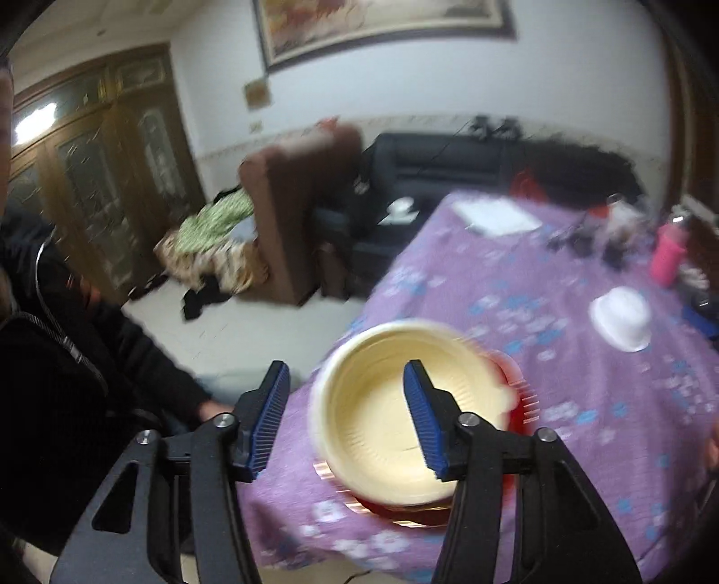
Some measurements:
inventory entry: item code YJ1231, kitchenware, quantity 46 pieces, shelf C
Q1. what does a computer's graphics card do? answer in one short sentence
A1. it works out the images that get shown on the screen.

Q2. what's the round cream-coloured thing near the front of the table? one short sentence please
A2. it's a cream-coloured bowl.

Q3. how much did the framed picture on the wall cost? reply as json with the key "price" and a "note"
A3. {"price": null, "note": "can't tell the price from the photo"}

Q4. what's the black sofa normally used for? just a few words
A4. sitting or lounging on

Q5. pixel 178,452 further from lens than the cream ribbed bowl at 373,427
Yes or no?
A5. No.

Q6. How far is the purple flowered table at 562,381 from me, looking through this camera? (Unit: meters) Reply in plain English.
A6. The distance from the camera to the purple flowered table at 562,381 is 0.248 metres.

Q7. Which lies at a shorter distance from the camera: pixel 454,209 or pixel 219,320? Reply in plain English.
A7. Looking at pixel 454,209 and pixel 219,320, the camera sits closer to pixel 454,209.

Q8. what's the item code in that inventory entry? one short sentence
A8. the item code is YJ1231.

